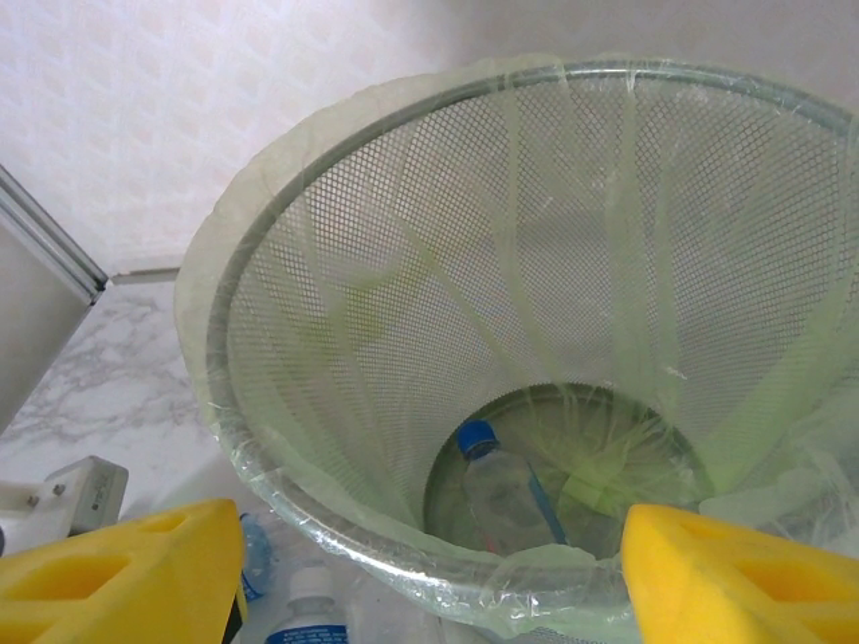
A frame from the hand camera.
Input: Counting items across the picture from one side, which side, right or left, should you count from for the blue cap seen at [475, 432] to be counted after the white cap seen at [309, 582]?
Output: Left
Input: If the white cap seen at [309, 582] is dragged toward the blue cap seen at [475, 432], which side of the white cap seen at [309, 582] trails, left or right?
Output: Left
